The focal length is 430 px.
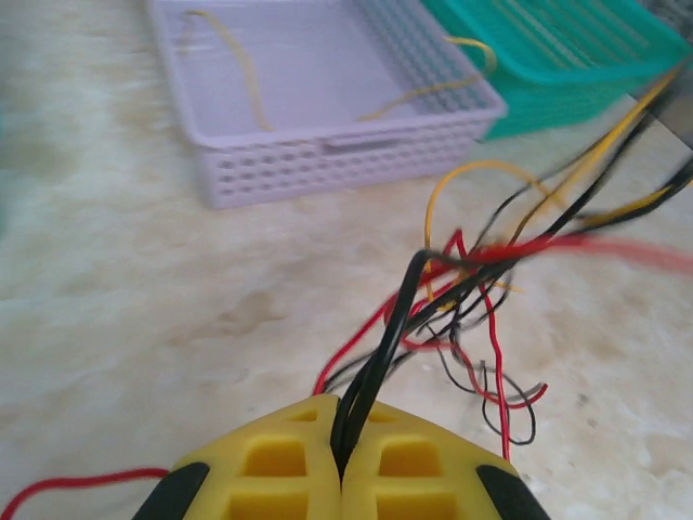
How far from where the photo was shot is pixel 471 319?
328 mm

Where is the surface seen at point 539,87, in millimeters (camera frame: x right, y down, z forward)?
(166, -146, 349)

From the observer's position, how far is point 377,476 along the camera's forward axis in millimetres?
63

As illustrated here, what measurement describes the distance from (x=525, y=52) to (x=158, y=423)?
0.61 metres

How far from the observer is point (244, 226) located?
1.093 feet

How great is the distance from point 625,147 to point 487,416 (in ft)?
1.28

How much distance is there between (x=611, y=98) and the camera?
1.470 feet

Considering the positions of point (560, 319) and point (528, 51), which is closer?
point (560, 319)

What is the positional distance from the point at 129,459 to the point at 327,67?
0.41 m

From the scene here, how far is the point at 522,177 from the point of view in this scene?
1.427ft

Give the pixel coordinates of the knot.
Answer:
[476,284]

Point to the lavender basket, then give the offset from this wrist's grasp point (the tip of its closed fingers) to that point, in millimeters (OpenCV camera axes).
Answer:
[325, 163], offset (-11, -111, 234)

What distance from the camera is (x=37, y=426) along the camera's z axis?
9.20 inches

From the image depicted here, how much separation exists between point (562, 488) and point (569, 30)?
1.737 feet

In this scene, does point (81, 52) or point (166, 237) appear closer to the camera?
point (166, 237)

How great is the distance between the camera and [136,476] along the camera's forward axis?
230 mm

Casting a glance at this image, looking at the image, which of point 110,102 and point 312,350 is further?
point 110,102

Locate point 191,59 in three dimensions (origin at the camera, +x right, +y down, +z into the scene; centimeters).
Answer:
(-15.0, -20.7, 42.8)

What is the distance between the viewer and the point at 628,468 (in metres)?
0.29
